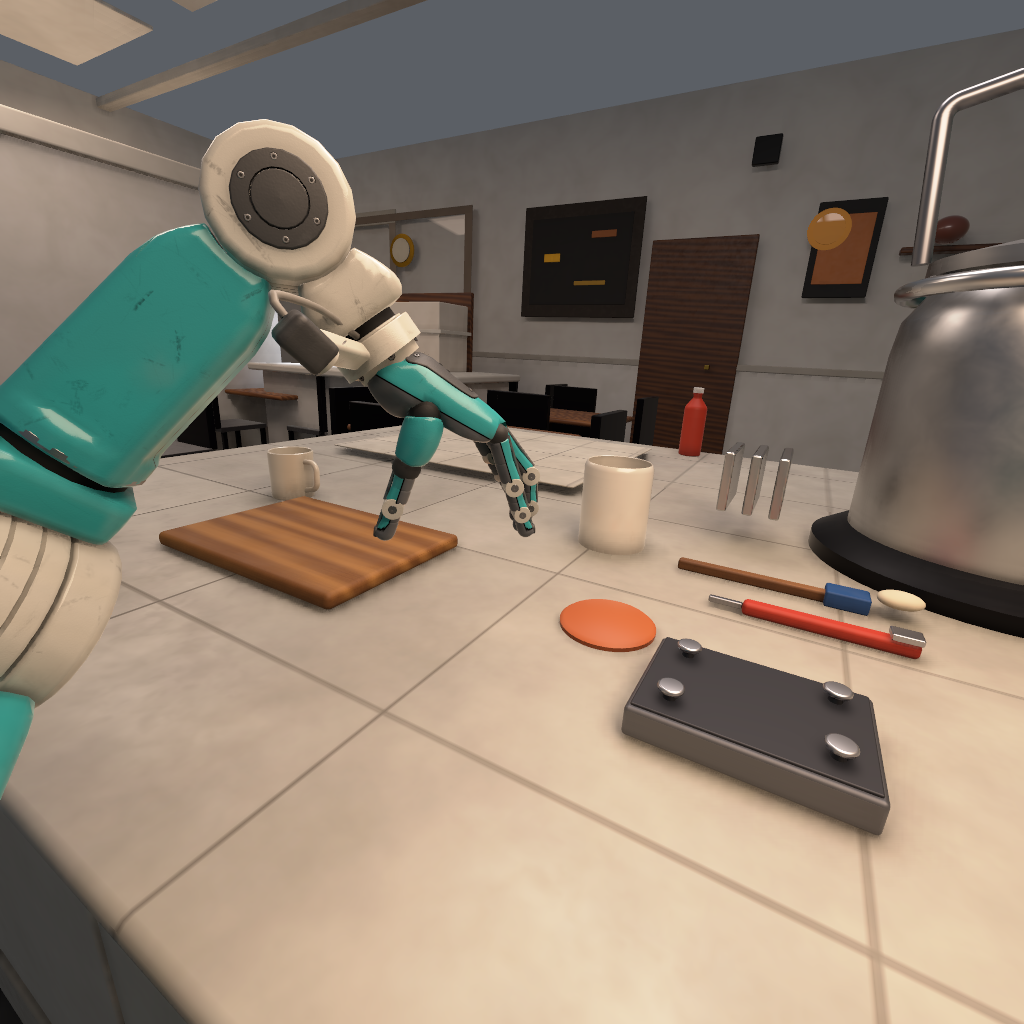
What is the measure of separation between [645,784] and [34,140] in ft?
16.39

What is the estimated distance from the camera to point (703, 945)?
0.889 feet

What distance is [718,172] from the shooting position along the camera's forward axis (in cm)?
437.2

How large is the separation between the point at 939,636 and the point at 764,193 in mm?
4867

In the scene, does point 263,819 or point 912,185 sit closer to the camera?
point 263,819

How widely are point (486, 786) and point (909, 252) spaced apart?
4994 mm

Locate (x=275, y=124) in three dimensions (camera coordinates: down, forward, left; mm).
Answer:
(-149, 196, 91)

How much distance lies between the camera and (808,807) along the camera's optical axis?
35.6 centimetres

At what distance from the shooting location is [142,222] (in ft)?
12.71

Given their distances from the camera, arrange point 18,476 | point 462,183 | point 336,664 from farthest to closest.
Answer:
point 462,183 > point 336,664 > point 18,476

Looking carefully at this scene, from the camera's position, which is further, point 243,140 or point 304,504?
point 304,504

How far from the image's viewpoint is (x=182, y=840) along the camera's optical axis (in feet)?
1.03

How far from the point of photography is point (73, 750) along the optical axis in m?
0.38

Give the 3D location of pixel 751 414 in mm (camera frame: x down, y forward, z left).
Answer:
(-885, 4620, -2173)

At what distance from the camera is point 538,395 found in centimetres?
344.1

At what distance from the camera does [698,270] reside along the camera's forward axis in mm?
4543

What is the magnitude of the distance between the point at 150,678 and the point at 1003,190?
5440mm

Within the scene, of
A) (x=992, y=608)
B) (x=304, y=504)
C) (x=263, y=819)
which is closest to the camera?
(x=263, y=819)

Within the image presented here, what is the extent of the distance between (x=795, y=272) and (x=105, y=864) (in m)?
5.24

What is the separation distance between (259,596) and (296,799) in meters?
0.33

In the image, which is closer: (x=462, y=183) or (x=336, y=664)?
(x=336, y=664)

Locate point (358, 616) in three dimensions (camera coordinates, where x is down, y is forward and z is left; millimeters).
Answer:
(120, 583, 176)

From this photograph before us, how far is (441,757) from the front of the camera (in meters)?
0.39
